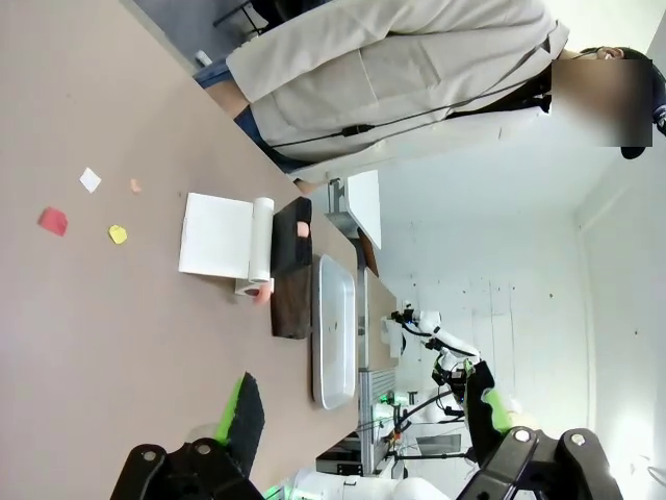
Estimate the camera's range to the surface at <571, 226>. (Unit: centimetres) 343.1 centimetres or so.
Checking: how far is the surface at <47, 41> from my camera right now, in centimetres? Approximately 23.1 centimetres.
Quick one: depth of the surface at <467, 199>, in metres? About 3.544 metres.
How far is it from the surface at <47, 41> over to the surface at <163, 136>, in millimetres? My estimate is 191 millimetres.
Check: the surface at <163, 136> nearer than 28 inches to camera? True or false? True.
